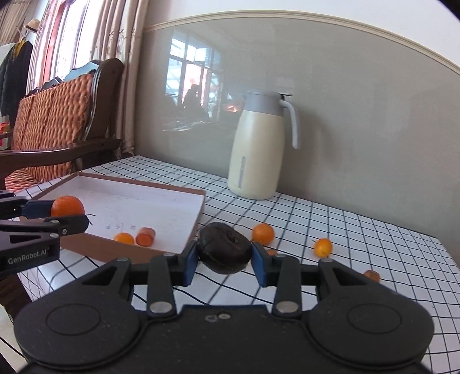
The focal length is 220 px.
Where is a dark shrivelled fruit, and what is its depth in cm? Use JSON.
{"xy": [226, 251], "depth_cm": 12.6}
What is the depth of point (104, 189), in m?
0.449
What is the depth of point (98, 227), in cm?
33.4
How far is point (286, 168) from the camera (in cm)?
62.0
